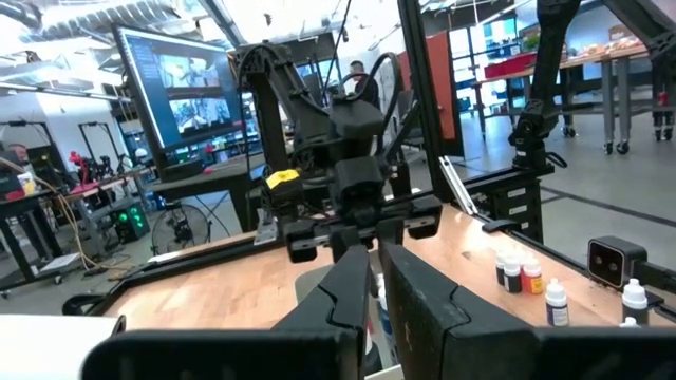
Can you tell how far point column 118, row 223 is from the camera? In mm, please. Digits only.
3947

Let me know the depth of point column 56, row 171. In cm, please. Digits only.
361.3

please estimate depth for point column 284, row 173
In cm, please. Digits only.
70.7

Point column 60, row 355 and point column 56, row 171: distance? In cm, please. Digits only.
438.9

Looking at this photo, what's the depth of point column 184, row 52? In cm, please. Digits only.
135.9

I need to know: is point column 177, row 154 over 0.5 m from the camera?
yes

